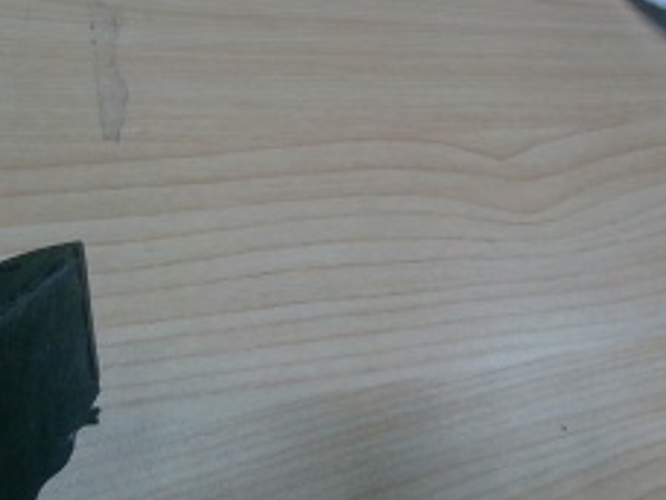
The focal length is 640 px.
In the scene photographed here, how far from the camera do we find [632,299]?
17.7 cm

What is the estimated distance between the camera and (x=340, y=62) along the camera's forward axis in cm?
23.4

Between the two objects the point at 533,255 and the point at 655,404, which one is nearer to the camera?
the point at 655,404

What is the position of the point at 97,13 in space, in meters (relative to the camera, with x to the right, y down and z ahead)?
(-0.086, -0.086, 0.230)

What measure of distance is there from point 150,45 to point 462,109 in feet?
0.370

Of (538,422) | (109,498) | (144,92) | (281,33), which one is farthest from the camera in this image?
(281,33)

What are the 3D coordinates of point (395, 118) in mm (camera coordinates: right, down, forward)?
(21, -45, 217)

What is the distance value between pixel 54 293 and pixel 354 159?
131mm

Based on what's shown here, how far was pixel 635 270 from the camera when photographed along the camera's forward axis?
0.185 meters

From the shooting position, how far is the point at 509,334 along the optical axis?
0.161 m

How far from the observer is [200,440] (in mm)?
130

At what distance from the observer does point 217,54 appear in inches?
8.88

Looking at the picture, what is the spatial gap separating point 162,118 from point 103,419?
3.98 inches

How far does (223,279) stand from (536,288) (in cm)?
8.4

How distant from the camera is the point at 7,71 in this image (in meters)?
0.200

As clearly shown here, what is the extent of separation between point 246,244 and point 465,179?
0.075 meters

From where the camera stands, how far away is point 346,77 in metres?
0.228

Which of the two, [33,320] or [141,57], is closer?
[33,320]

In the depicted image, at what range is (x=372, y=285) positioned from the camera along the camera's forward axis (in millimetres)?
166

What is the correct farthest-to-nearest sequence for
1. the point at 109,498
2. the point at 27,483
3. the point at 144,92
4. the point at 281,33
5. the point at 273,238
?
the point at 281,33
the point at 144,92
the point at 273,238
the point at 109,498
the point at 27,483

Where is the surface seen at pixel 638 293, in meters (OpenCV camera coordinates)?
(0.086, 0.012, 0.179)

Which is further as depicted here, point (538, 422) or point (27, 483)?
point (538, 422)

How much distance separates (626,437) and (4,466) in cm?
13.1
